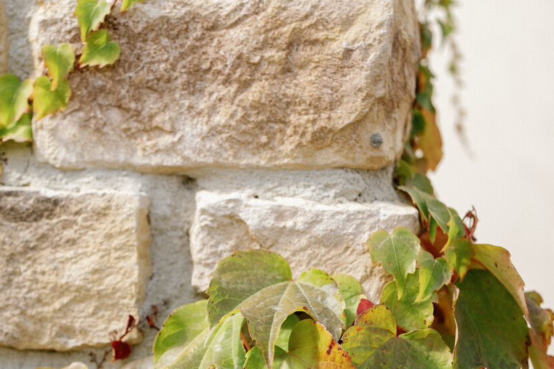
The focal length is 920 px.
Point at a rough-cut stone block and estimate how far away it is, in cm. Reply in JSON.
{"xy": [241, 77], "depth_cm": 90.5}
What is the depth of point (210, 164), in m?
0.920
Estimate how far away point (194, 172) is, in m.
0.936
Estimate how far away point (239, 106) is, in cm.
90.7
